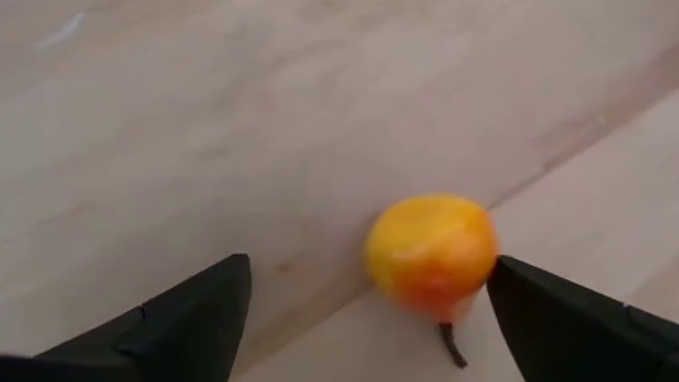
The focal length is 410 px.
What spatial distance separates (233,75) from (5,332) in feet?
0.290

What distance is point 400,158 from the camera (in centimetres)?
12.5

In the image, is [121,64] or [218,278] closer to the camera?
[218,278]

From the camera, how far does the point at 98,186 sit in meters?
0.108

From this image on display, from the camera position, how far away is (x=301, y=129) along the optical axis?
120mm

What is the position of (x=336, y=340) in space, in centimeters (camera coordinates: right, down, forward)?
(-0.1, 4.3, 11.6)

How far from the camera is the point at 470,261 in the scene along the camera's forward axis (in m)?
0.099

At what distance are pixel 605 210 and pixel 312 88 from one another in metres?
0.104

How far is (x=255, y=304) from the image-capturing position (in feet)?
0.369

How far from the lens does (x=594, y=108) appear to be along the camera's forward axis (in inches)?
5.54

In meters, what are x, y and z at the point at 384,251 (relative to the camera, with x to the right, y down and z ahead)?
(0.011, 0.015, 0.102)

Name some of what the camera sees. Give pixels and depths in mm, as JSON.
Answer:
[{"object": "small orange fruit", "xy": [432, 255], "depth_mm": 98}]

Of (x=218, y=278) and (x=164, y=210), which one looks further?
(x=164, y=210)

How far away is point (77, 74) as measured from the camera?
11.0 centimetres

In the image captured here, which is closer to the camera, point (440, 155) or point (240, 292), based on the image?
point (240, 292)

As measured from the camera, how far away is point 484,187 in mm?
130

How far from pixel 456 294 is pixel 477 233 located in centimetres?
1.6
